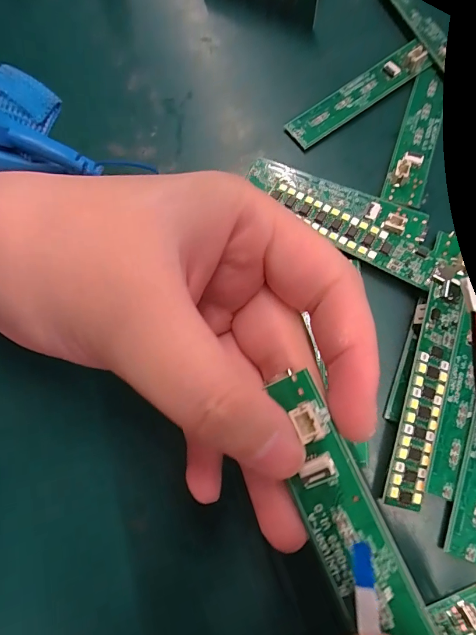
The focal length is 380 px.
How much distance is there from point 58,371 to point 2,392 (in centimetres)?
2.5

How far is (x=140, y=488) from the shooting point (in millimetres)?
144

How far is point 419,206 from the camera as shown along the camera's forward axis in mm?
166

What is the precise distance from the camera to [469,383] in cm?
14.3

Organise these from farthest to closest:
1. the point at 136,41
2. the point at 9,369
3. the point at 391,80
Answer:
the point at 136,41
the point at 391,80
the point at 9,369

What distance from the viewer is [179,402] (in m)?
0.078

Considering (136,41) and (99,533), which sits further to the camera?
(136,41)

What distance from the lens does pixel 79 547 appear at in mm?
145

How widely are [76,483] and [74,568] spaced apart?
0.031m

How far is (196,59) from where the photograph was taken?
0.207m

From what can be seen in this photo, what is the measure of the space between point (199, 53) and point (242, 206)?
0.166 meters

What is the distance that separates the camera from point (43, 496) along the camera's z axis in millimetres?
147

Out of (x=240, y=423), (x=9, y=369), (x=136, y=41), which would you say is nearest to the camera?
(x=240, y=423)

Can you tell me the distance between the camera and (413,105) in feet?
0.593

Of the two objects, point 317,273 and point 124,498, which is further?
point 124,498

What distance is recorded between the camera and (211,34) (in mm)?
208

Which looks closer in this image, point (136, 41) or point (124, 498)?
point (124, 498)

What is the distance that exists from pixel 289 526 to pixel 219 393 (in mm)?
42

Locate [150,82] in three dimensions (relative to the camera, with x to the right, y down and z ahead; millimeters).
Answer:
(-48, -127, 202)

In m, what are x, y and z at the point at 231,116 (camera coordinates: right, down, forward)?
(-0.004, -0.107, 0.199)

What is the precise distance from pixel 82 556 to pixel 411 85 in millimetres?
257

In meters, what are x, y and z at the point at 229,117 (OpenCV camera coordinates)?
(-0.005, -0.107, 0.200)

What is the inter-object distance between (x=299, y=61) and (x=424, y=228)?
0.378ft
